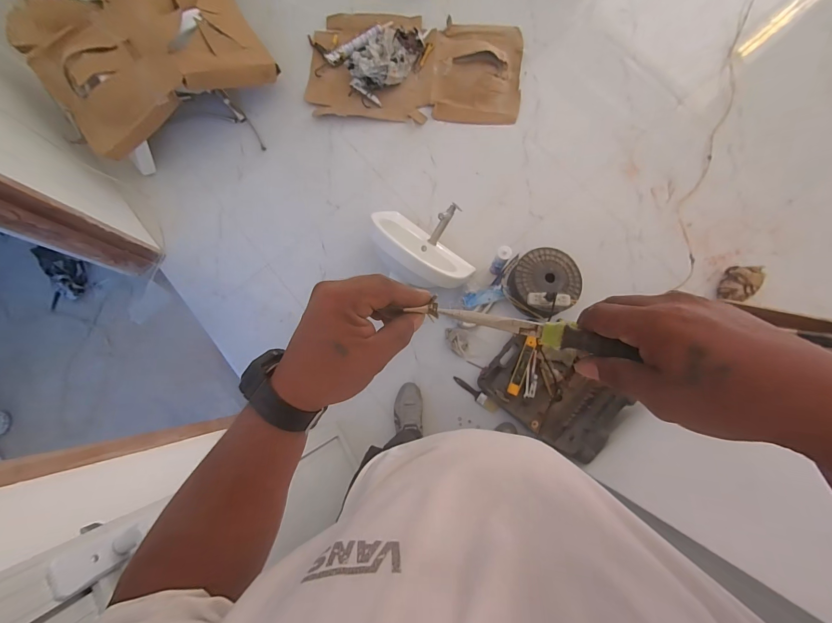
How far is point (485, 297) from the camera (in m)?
1.349
